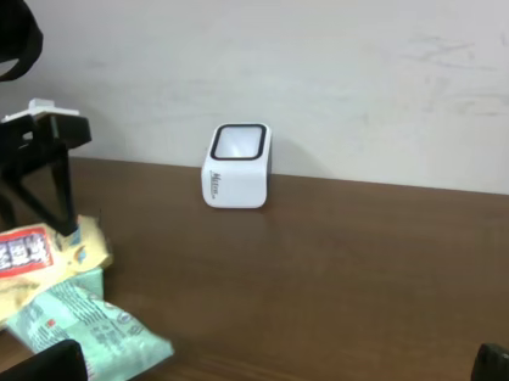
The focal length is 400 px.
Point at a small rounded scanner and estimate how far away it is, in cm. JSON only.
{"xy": [238, 162], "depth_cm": 53.6}
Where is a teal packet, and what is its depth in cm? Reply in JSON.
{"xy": [70, 314], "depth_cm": 30.5}
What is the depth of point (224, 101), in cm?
62.2
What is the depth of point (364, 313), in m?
0.363
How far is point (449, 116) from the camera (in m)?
0.538
